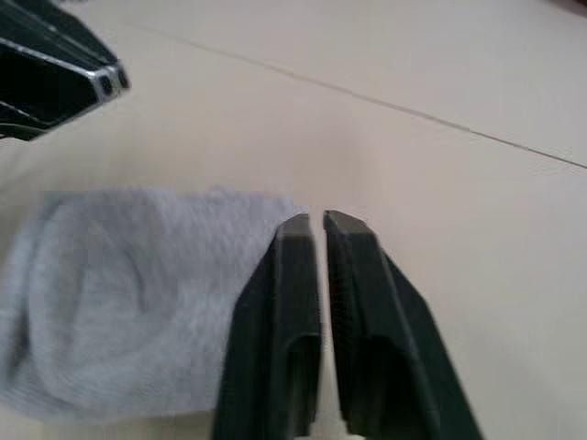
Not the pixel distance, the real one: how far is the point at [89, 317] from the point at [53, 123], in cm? Roughly 6.1 cm
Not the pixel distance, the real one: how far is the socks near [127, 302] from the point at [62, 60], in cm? Roughly 7.0 cm
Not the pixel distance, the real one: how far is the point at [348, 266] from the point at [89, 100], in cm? Roughly 8.1 cm
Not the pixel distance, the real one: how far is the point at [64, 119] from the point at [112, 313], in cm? Roughly 6.1 cm
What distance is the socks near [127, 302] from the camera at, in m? Roughly 0.113 m
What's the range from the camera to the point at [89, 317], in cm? Roughly 11.0 cm
